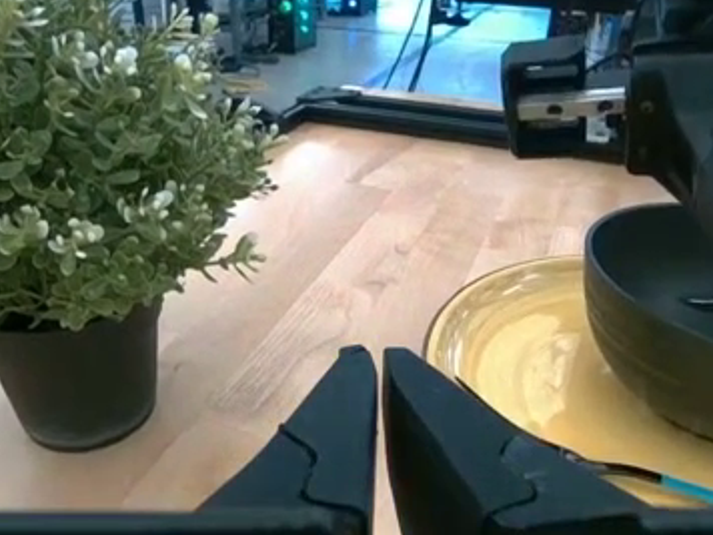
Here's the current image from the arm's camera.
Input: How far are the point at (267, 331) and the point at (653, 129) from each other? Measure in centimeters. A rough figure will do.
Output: Best guess: 23 centimeters.
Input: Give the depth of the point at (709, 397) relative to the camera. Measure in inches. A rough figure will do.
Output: About 11 inches.
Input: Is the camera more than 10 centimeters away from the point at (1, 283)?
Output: yes
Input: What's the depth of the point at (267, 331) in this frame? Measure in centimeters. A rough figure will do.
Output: About 38 centimeters from the camera.
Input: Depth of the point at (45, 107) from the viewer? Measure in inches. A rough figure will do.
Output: Estimated at 8 inches.
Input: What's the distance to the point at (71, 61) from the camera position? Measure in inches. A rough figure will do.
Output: It's roughly 8 inches from the lens.
